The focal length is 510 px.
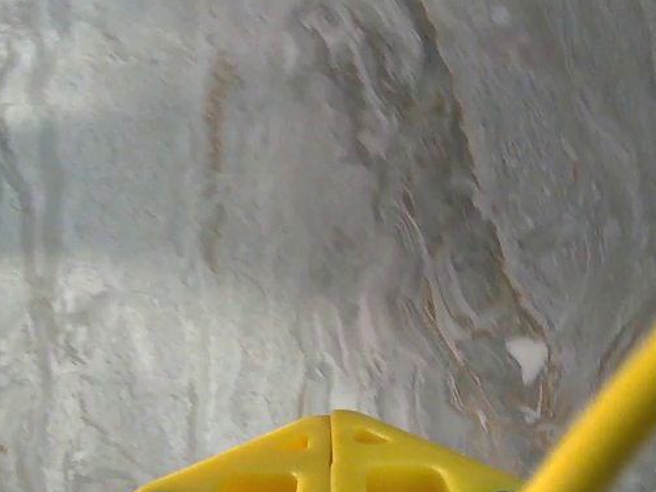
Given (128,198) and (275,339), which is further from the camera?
(128,198)

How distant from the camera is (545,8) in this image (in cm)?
27.2

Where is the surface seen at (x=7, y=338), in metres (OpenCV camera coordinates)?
(-0.176, 0.051, 0.277)

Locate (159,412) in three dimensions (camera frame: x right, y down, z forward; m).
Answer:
(-0.087, 0.086, 0.261)

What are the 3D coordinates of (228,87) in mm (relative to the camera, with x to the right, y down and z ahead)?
(-56, -89, 286)

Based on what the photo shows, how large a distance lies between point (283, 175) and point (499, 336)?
0.137 m

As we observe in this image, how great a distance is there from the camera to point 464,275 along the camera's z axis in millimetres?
255

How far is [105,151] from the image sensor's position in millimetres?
288

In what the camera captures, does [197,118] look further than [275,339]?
Yes

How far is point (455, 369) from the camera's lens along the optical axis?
0.249 meters

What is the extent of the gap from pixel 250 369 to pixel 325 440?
0.187 meters

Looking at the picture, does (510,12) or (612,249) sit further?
(510,12)

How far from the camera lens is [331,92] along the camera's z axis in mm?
278

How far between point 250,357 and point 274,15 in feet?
0.627

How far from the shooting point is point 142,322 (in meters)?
0.270

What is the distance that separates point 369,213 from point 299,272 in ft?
0.156

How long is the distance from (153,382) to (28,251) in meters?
0.105

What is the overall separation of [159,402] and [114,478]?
1.74 inches

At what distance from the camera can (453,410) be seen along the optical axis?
0.246 metres

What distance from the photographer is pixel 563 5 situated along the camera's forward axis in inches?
10.68

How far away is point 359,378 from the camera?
9.96 inches
